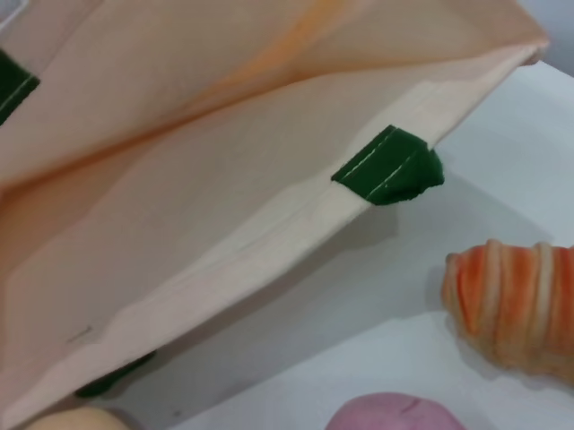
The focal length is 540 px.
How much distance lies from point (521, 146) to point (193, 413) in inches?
10.21

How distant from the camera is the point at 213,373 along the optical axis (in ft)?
0.917

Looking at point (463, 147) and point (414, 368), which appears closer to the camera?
point (414, 368)

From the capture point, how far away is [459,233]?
0.315 m

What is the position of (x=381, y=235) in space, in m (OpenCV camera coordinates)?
(0.053, 0.011, 0.324)

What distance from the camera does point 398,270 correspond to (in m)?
0.305

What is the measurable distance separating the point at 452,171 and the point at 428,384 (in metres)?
0.148

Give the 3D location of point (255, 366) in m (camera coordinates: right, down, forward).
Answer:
(-0.019, 0.077, 0.278)

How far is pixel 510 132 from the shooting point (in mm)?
368

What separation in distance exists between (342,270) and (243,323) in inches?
2.50

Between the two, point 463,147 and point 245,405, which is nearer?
point 245,405

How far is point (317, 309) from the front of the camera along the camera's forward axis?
0.968 ft

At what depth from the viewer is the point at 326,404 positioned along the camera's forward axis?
258mm

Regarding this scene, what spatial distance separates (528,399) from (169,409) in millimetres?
168

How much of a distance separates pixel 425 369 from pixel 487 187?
0.130 metres

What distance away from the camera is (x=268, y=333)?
0.290 m

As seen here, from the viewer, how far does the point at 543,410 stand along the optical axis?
0.239m

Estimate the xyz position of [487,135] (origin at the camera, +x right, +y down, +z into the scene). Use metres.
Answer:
(0.131, -0.054, 0.368)

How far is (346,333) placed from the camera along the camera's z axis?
0.926 ft

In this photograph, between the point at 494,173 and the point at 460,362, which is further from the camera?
the point at 494,173

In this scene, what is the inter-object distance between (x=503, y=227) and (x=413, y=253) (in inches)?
2.11
